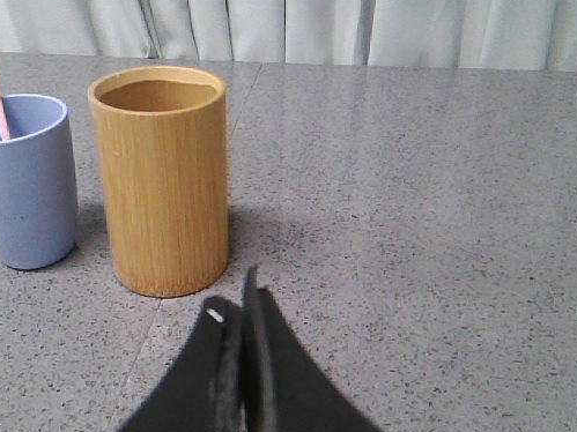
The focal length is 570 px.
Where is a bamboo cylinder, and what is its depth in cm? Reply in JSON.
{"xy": [158, 117], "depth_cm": 30.8}
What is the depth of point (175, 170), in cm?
32.6
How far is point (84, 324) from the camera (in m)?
0.353
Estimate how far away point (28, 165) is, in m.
0.349
